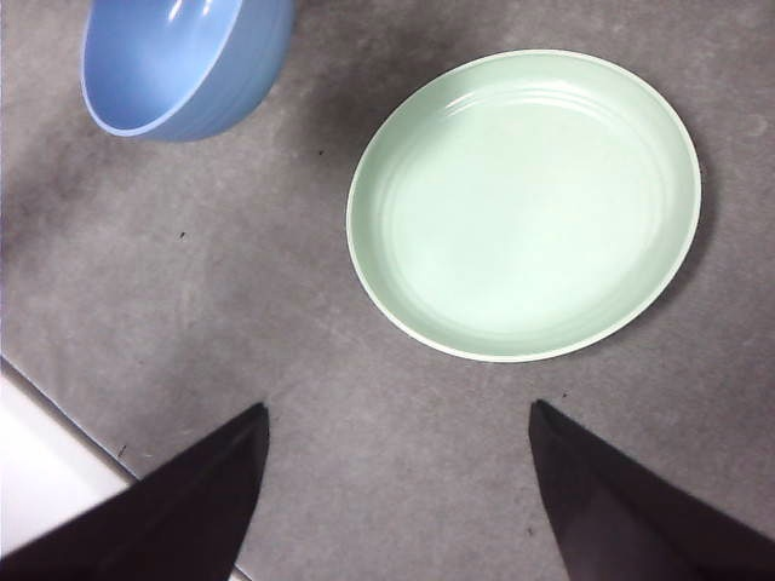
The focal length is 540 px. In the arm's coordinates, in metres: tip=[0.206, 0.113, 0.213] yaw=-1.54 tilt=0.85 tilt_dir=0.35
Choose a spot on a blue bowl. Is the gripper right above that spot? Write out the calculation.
Blue bowl: pixel (176, 69)
Going straight down, the gripper lands at: (519, 487)
Error right in the image ≈ -0.173 m
Error up in the image ≈ 0.236 m
Image right, in the arm's axes = (cos(yaw), sin(yaw)) = (cos(-1.54), sin(-1.54)) = (0.031, -1.000)
Image up, in the arm's axes = (-sin(yaw), cos(yaw)) = (1.000, 0.031)
Move = error right × image right + error up × image up = -0.173 × (0.031, -1.000) + 0.236 × (1.000, 0.031) = (0.231, 0.180) m
Target = tip + move = (0.206, 0.113) + (0.231, 0.180) = (0.437, 0.293) m
Distance to move = √(0.231² + 0.180²) = 0.293 m
Lined up (within 0.02 m)? 0.293 ≥ 0.02, so no
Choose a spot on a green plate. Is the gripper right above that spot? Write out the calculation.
Green plate: pixel (523, 206)
Going straight down, the gripper lands at: (519, 487)
Error right in the image ≈ 0.019 m
Error up in the image ≈ 0.161 m
Image right, in the arm's axes = (cos(yaw), sin(yaw)) = (cos(-1.54), sin(-1.54)) = (0.031, -1.000)
Image up, in the arm's axes = (-sin(yaw), cos(yaw)) = (1.000, 0.031)
Move = error right × image right + error up × image up = 0.019 × (0.031, -1.000) + 0.161 × (1.000, 0.031) = (0.162, -0.014) m
Target = tip + move = (0.206, 0.113) + (0.162, -0.014) = (0.368, 0.099) m
Distance to move = √(0.162² + (-0.014)²) = 0.163 m
Lined up (within 0.02 m)? 0.163 ≥ 0.02, so no
